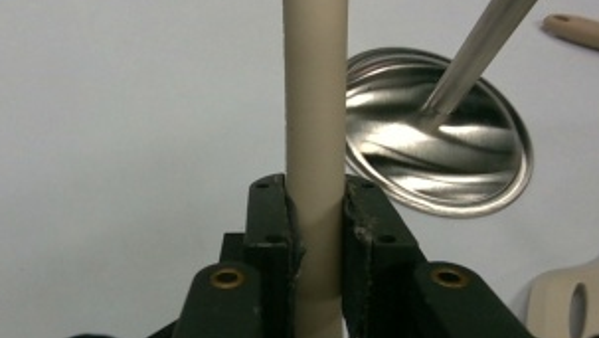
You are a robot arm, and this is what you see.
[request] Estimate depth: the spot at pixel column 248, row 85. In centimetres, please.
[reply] 30.2 cm
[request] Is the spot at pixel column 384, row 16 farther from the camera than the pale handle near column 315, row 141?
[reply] yes
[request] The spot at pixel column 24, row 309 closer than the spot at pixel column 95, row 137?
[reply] yes
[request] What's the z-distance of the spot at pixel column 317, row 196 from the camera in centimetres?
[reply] 9.2 cm
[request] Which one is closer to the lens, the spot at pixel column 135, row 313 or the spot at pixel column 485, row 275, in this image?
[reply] the spot at pixel column 135, row 313
